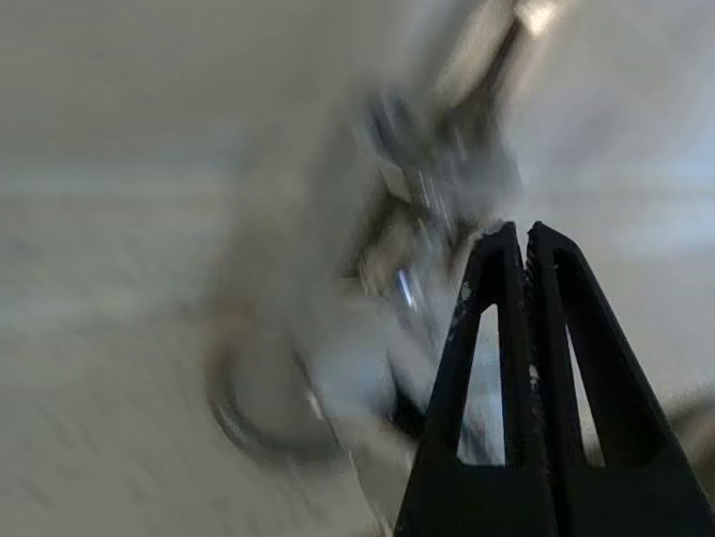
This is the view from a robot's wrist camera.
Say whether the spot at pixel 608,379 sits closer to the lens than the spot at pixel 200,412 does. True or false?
True

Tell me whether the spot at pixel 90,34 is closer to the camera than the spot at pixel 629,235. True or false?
True

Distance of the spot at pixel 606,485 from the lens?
That's 8 centimeters.

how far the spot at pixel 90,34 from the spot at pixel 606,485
The distance is about 20 centimeters.

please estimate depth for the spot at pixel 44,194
It's 24 centimeters away.

